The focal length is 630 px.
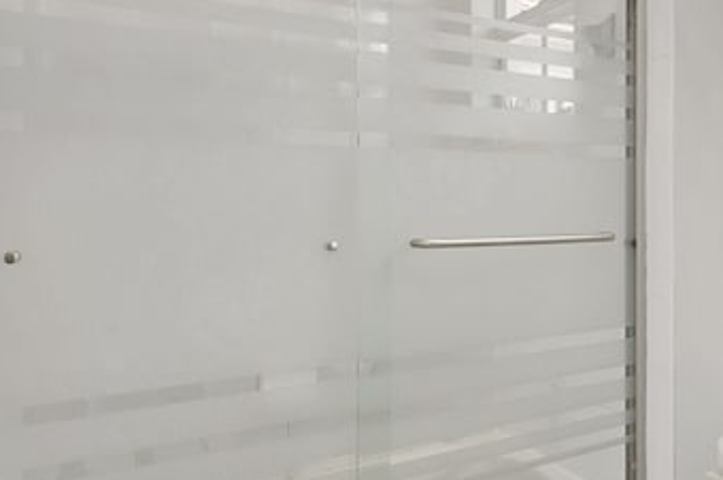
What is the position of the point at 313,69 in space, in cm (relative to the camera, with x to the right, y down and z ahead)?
(-9, -34, 124)

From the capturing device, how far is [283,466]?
131 cm

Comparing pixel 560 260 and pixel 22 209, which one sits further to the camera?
pixel 560 260

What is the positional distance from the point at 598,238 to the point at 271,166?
2.59 feet

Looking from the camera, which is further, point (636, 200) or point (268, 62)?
point (636, 200)

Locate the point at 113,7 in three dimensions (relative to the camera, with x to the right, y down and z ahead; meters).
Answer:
(-0.41, -0.40, 1.14)

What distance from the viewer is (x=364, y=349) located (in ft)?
4.40

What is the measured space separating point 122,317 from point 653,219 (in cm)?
117

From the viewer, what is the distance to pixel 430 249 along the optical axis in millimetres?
1354

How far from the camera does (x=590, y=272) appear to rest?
1.49m

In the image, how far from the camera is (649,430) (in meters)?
1.50

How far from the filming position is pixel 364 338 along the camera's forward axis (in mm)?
1339

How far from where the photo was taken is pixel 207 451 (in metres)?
1.26

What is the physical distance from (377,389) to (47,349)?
0.59 meters

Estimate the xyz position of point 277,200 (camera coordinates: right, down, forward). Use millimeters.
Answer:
(-156, -81, 1292)

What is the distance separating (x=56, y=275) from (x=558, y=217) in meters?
1.01

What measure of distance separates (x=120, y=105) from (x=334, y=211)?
0.42 m

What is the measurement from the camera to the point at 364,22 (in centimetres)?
125

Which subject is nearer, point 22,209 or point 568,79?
point 22,209

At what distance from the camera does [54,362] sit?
3.85 feet

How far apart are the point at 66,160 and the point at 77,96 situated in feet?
0.36
